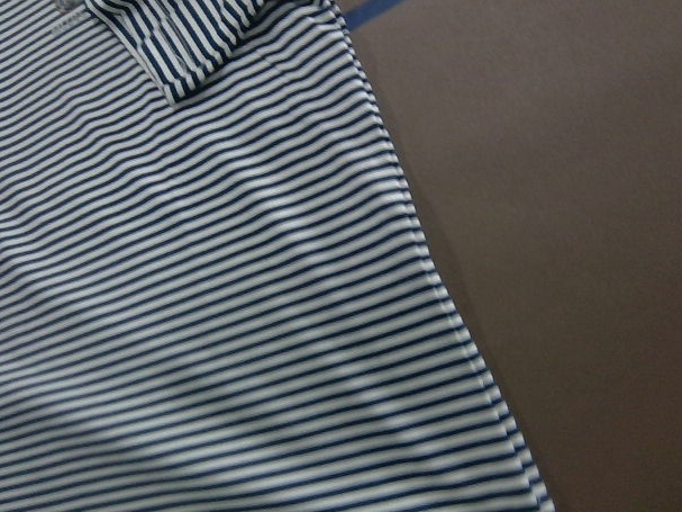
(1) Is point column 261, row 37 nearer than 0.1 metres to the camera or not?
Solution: No
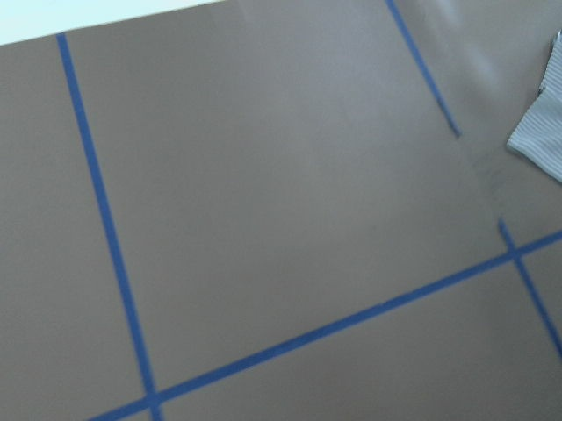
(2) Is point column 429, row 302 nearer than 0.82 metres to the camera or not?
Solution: Yes
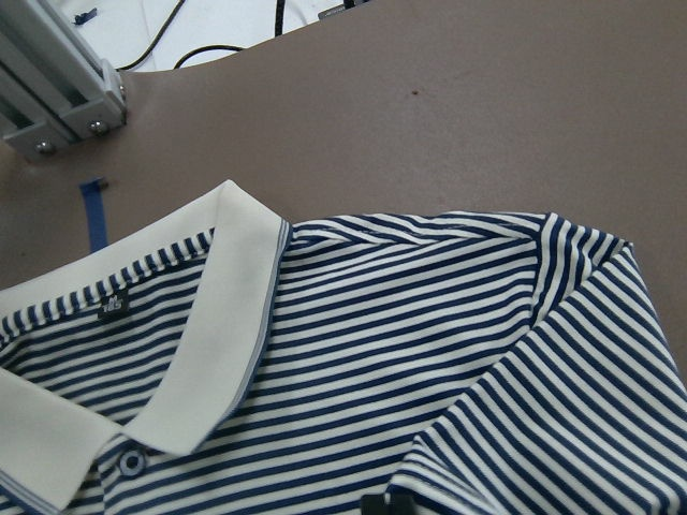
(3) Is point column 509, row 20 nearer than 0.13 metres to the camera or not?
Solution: No
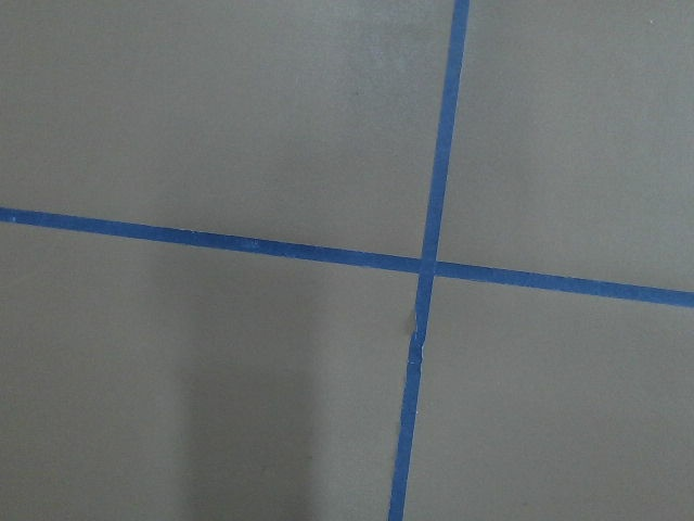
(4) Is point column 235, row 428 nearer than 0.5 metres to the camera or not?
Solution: Yes
